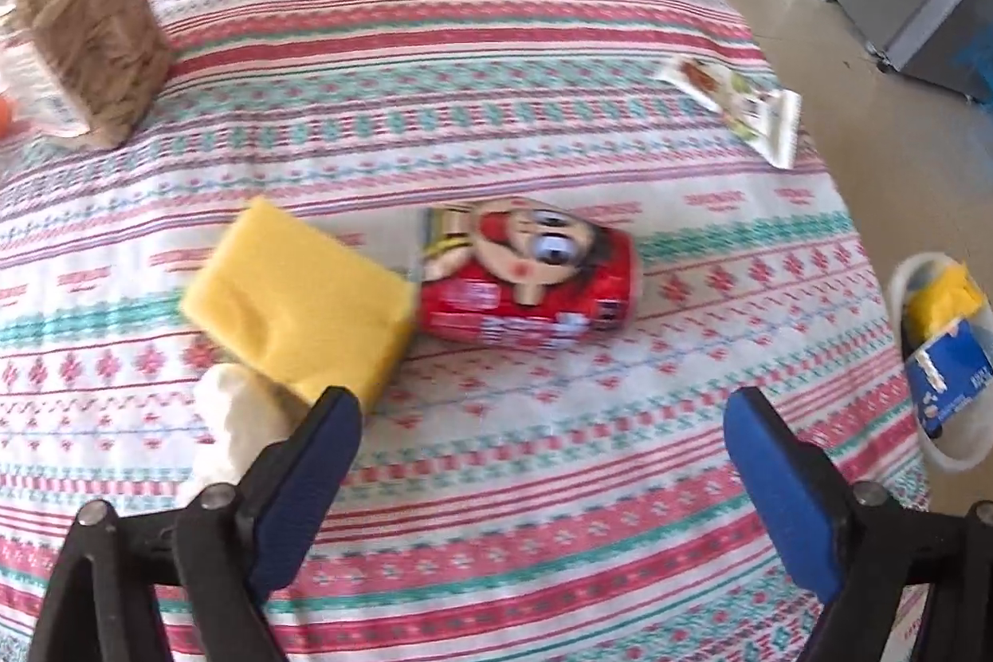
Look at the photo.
the red can real-world length = 8.0 centimeters
est. distance the printed snack wrapper seen at [763, 120] to the blue cardboard snack box seen at [949, 369] = 23.2 centimeters
farther of the printed snack wrapper seen at [763, 120] and the red can = the printed snack wrapper
width across the red can = 5.7 centimeters
depth of the blue cardboard snack box seen at [949, 369] = 25.9 centimeters
